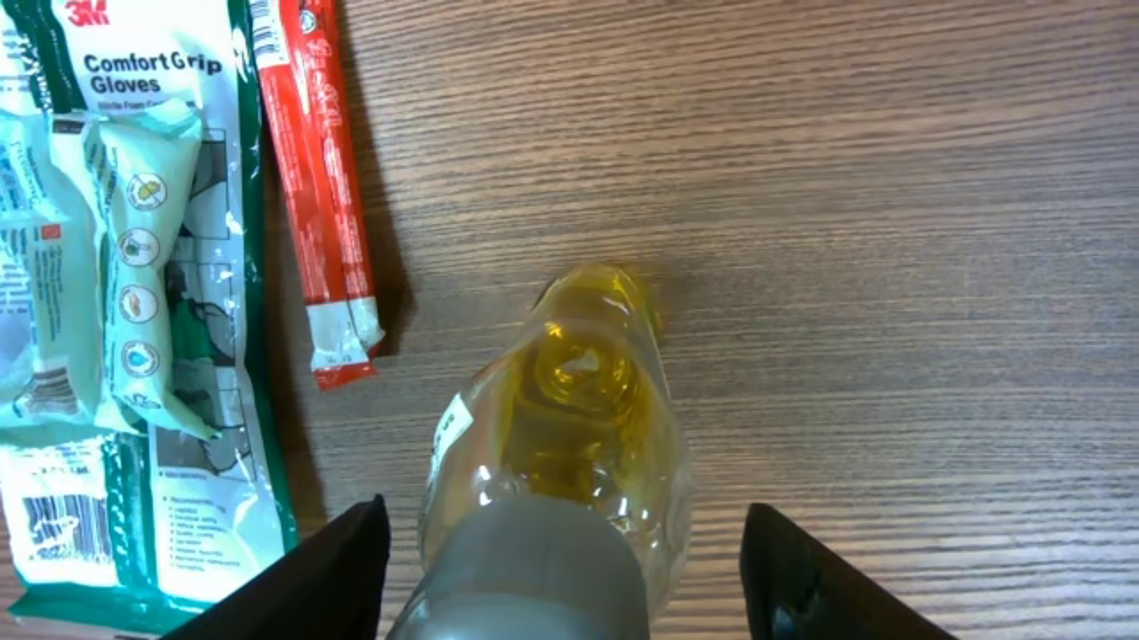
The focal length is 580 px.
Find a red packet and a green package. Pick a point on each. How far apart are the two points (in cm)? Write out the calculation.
Red packet: pixel (317, 116), depth: about 19.8 cm
Green package: pixel (148, 514), depth: about 24.3 cm
Difference in the image plane: about 17.9 cm
Depth difference = 24.3 - 19.8 = 4.5 cm
Distance = sqrt(difference in the image plane^2 + depth difference^2) = sqrt(17.9^2 + 4.5^2) = 18.5 cm
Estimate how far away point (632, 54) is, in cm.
19.3
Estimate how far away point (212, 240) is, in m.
0.208
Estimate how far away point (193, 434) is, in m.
0.214
